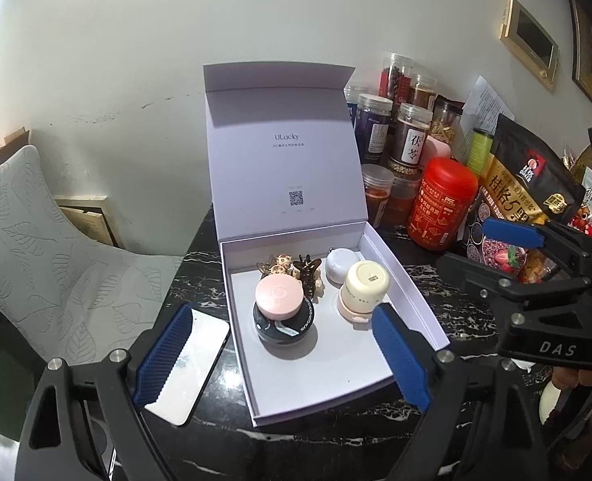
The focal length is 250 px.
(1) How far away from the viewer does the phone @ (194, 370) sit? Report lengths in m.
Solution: around 0.235 m
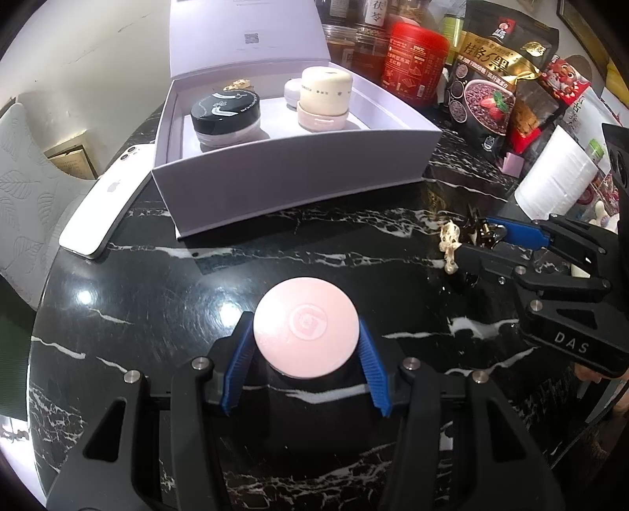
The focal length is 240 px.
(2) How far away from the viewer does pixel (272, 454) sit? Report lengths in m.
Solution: around 0.088 m
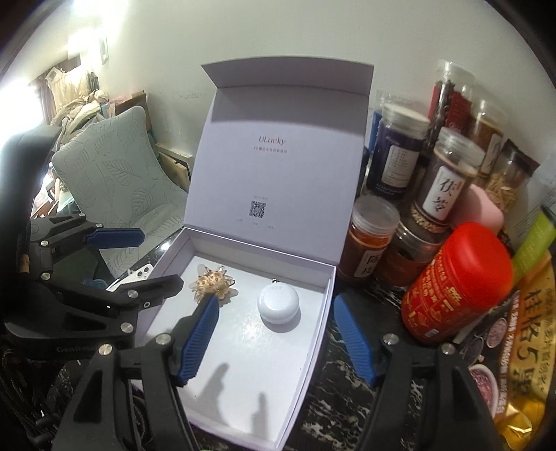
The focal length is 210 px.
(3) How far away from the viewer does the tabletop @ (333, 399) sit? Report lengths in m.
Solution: around 0.191 m
